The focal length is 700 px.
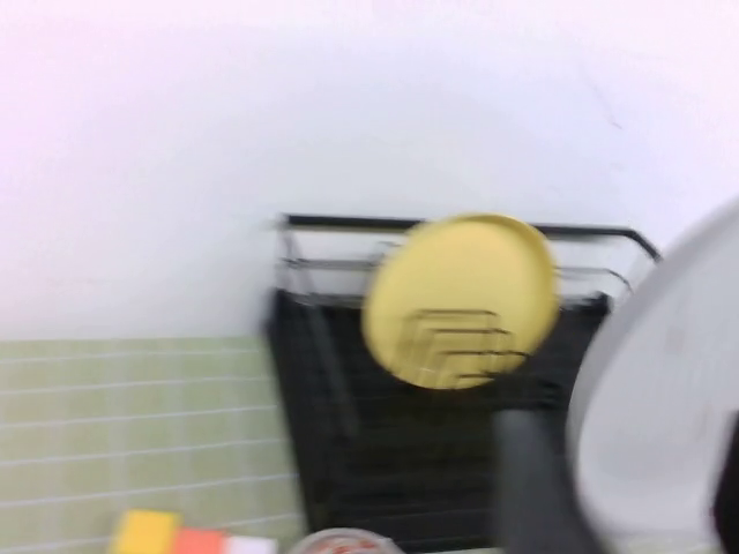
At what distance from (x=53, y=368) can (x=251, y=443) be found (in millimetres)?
215

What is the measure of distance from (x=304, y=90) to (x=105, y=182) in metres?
0.198

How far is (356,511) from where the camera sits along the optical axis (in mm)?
560

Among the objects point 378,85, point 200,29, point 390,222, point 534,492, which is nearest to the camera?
point 534,492

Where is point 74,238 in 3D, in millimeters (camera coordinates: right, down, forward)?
(-273, -45, 658)

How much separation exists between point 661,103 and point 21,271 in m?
0.658

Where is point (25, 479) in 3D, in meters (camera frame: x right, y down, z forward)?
(-0.275, 0.157, 0.570)

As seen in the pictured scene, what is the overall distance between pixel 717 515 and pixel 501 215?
552 millimetres

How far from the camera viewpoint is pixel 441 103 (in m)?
0.678

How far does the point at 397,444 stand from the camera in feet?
2.092

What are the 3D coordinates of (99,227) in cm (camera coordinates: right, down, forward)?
(-25.0, -5.5, 66.0)

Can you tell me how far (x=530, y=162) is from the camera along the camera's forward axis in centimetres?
74.1

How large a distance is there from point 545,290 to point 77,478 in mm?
456

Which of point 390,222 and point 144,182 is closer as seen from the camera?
point 144,182

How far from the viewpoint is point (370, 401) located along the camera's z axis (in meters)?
0.684

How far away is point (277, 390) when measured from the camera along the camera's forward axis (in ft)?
2.342

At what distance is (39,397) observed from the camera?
653 mm

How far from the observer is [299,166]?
2.228 feet

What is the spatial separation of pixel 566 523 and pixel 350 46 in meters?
0.597

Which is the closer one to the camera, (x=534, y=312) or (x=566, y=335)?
(x=534, y=312)

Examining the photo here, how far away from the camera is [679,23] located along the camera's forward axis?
68.1 cm

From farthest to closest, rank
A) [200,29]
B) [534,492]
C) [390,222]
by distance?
[390,222] > [200,29] > [534,492]

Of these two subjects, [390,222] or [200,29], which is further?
[390,222]
